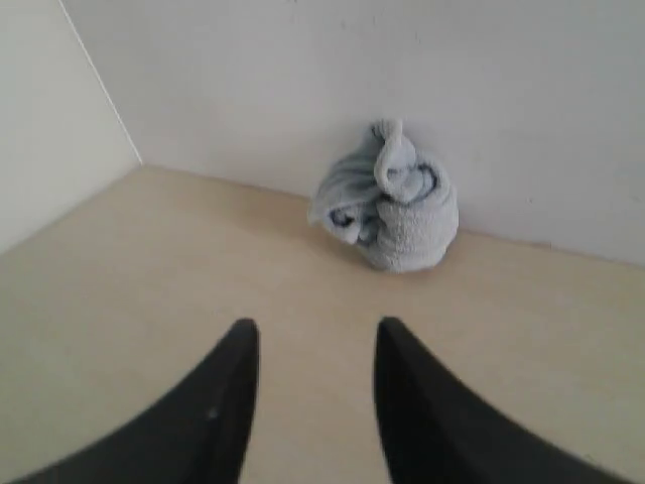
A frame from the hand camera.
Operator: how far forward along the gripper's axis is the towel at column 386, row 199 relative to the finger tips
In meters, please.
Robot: Roughly 0.427 m.
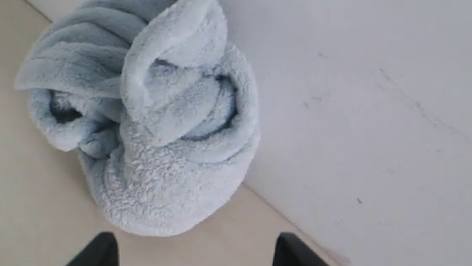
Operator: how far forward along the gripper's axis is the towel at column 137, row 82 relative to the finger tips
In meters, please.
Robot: Roughly 0.100 m.
